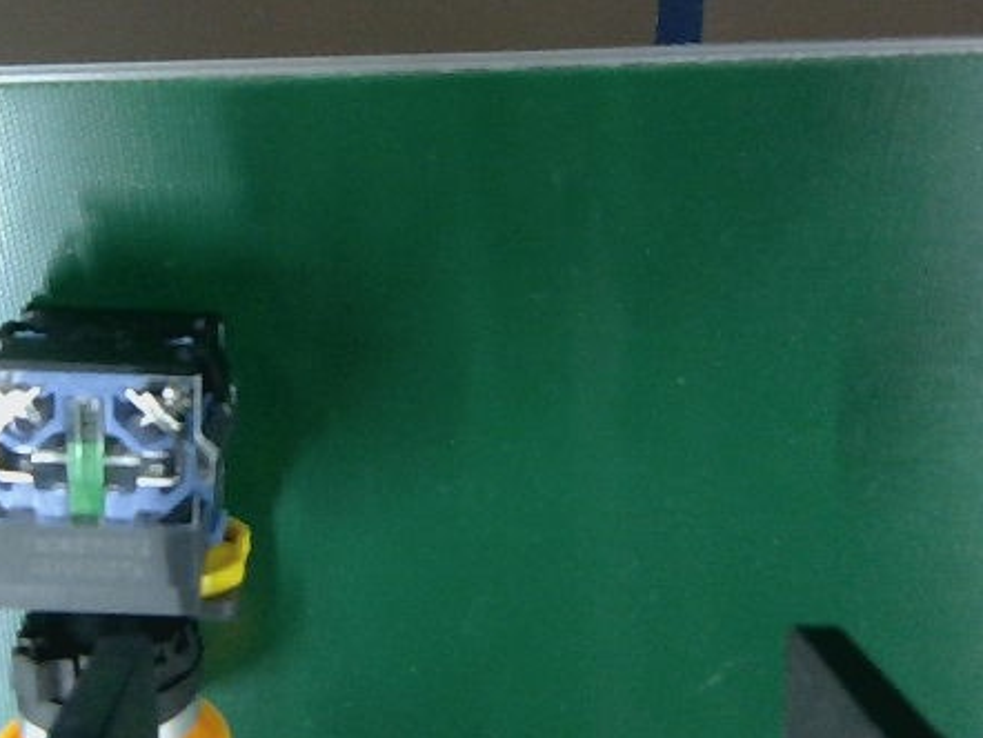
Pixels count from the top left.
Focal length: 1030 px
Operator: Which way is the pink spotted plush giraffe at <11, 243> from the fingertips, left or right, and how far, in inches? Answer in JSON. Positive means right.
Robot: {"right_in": null}
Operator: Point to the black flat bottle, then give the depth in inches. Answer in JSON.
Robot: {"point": null, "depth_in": null}
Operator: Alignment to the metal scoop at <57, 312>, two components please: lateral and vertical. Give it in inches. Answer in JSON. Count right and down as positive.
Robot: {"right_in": null, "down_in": null}
